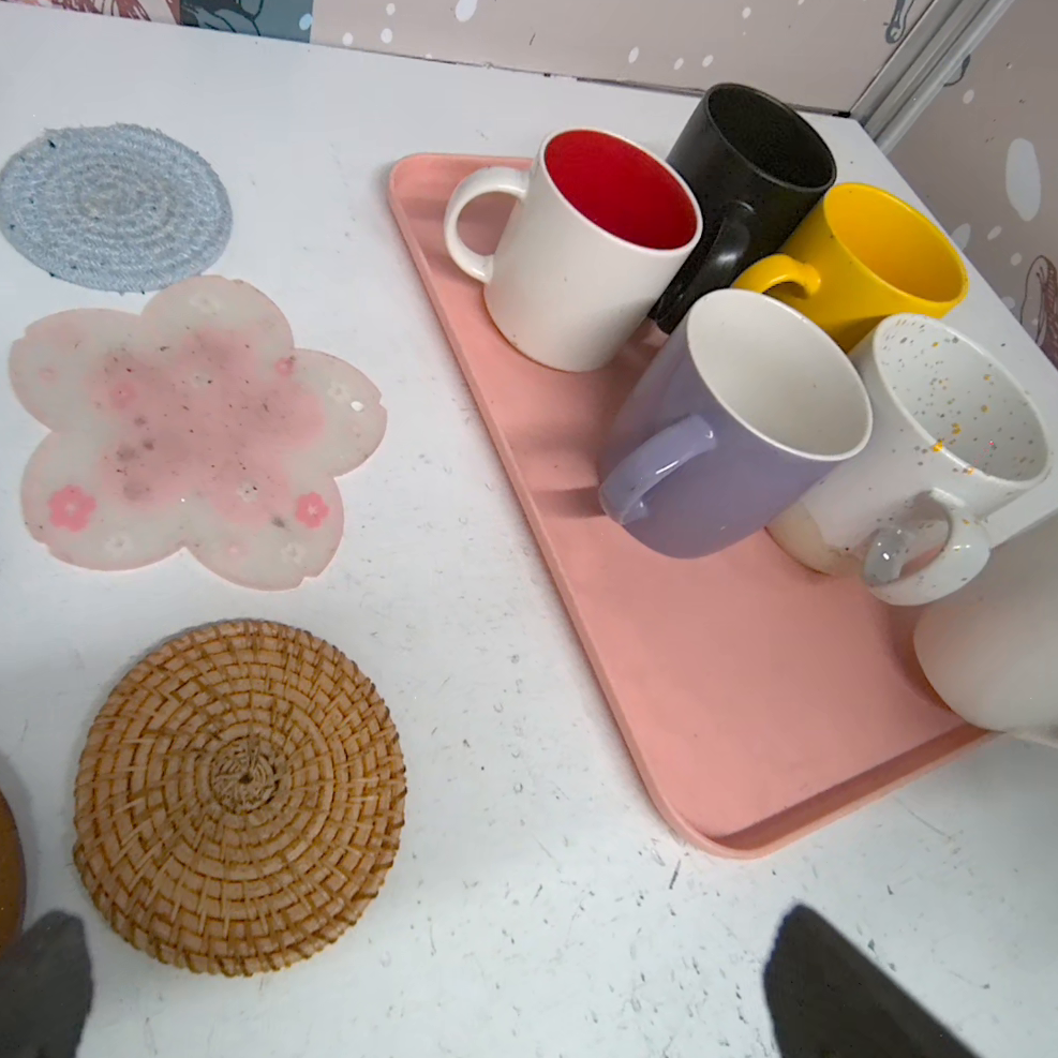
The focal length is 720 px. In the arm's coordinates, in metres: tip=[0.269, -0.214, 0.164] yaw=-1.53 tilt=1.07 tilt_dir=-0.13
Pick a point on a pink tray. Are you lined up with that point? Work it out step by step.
Pink tray: pixel (713, 681)
Spot straight below the gripper: (268, 997)
Offset right in the image ~ 0.182 m
Offset up in the image ~ 0.112 m
Image right, in the arm's axes = (cos(yaw), sin(yaw)) = (cos(-1.53), sin(-1.53)) = (0.041, -0.999)
Image up, in the arm's axes = (-sin(yaw), cos(yaw)) = (0.999, 0.041)
Move = offset right * image right + offset up * image up = 0.182 * (0.041, -0.999) + 0.112 * (0.999, 0.041) = (0.119, -0.177) m
New position = tip + move = (0.269, -0.214) + (0.119, -0.177) = (0.388, -0.391) m
Length of the move = sqrt(0.119**2 + (-0.177)**2) = 0.213 m
Lined up (within 0.02 m)? 0.213 >= 0.02, so no
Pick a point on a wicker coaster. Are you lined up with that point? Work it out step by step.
Wicker coaster: pixel (238, 796)
Spot straight below the gripper: (268, 997)
Offset right in the image ~ -0.016 m
Offset up in the image ~ 0.053 m
Image right, in the arm's axes = (cos(yaw), sin(yaw)) = (cos(-1.53), sin(-1.53)) = (0.041, -0.999)
Image up, in the arm's axes = (-sin(yaw), cos(yaw)) = (0.999, 0.041)
Move = offset right * image right + offset up * image up = -0.016 * (0.041, -0.999) + 0.053 * (0.999, 0.041) = (0.052, 0.018) m
New position = tip + move = (0.269, -0.214) + (0.052, 0.018) = (0.321, -0.196) m
Length of the move = sqrt(0.052**2 + 0.018**2) = 0.055 m
Lined up (within 0.02 m)? 0.055 >= 0.02, so no
